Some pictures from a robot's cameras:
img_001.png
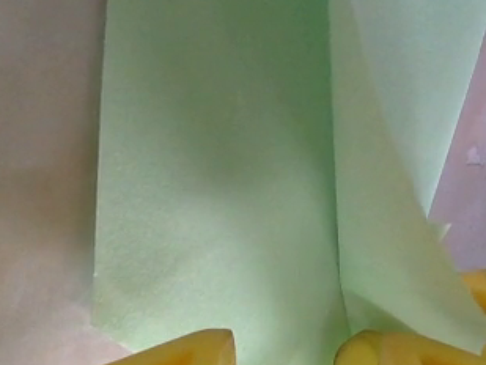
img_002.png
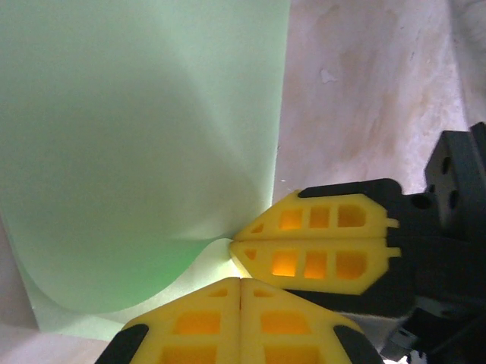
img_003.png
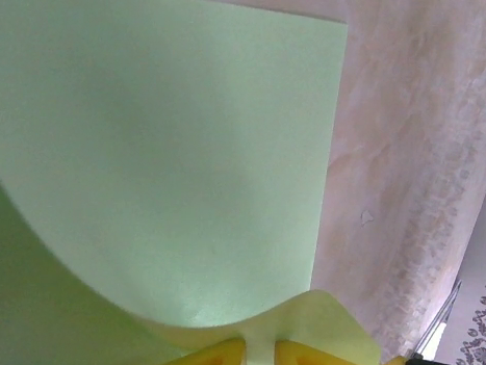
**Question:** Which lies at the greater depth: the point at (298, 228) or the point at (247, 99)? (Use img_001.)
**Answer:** the point at (298, 228)

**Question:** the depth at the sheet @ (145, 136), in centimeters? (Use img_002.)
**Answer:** 8.9 cm

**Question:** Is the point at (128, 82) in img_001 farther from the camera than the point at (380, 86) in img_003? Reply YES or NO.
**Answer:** NO

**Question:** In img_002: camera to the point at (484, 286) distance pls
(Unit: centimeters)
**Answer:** 7.8 cm

